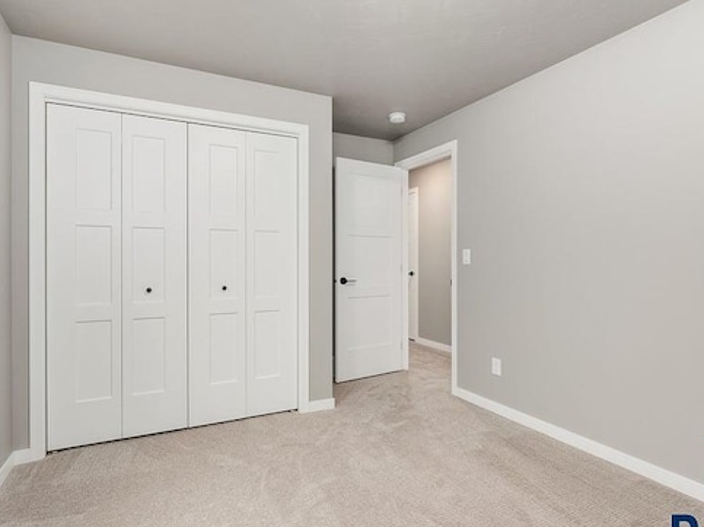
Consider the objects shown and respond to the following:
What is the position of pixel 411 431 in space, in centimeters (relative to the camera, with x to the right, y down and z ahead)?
(39, 112, 275)

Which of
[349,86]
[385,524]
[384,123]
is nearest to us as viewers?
[385,524]

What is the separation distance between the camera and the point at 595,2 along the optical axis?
2.07 meters

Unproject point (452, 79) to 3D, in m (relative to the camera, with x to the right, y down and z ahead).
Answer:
(0.70, -1.30, 2.93)

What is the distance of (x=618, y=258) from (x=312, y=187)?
2.04 m

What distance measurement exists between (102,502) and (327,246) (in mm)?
2056

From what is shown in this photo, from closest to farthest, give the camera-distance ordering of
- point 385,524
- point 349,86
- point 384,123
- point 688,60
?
point 385,524 < point 688,60 < point 349,86 < point 384,123

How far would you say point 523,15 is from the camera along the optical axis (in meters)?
2.17

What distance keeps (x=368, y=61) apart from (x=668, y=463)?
2.81m

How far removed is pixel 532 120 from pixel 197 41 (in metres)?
2.23

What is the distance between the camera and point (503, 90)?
122 inches

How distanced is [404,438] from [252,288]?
145 cm

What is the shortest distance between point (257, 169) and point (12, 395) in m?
2.01

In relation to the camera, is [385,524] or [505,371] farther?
[505,371]

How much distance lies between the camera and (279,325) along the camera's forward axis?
3.07 metres

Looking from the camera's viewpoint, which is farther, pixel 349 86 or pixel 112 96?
pixel 349 86

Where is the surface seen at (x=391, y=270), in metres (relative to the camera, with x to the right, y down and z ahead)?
(0.39, 0.06, 4.13)

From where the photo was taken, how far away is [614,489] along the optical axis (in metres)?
2.08

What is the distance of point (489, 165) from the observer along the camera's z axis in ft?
10.5

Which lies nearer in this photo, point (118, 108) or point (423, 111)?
point (118, 108)

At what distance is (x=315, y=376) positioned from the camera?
3139 millimetres

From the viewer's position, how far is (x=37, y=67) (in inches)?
90.5

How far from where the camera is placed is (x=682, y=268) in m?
2.12
